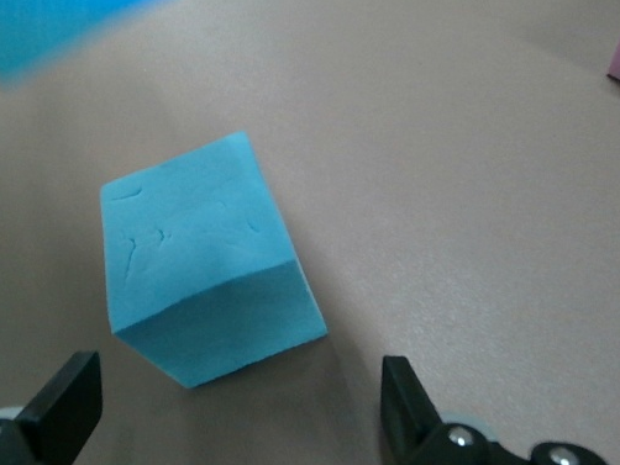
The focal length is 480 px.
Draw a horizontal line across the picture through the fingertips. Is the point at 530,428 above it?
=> no
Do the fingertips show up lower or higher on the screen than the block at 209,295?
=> lower
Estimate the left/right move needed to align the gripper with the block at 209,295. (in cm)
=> 0.9 centimetres left
